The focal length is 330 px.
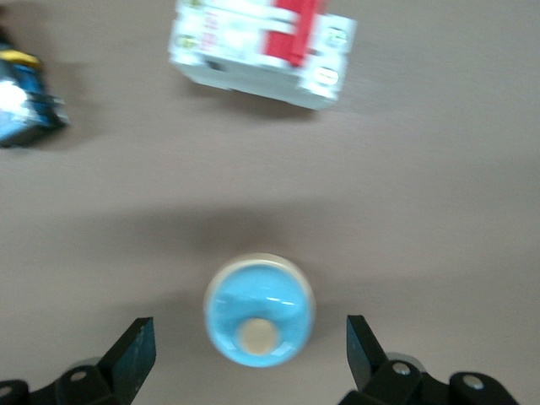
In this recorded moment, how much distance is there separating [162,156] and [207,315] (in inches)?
3.72

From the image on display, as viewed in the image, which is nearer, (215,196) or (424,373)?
(424,373)

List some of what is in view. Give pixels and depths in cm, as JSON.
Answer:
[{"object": "bell", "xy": [258, 318], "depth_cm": 16.6}]

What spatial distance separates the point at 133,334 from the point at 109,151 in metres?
0.111

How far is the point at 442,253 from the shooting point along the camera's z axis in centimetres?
20.2

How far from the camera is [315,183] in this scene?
0.195 m

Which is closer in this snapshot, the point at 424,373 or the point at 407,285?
the point at 424,373

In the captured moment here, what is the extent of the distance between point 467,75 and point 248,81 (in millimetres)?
130

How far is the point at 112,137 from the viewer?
7.49 inches

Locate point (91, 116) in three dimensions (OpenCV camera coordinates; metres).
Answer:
(-0.105, -0.051, 0.188)

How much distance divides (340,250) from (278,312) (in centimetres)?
5.8

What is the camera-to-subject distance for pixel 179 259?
0.661 feet

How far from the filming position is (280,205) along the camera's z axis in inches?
7.77

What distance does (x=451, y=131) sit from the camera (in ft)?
0.628

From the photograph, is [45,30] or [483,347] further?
[483,347]

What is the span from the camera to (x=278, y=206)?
197 millimetres

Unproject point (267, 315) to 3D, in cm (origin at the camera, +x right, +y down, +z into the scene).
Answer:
(-0.3, 5.7, 16.8)

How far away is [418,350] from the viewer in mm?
211
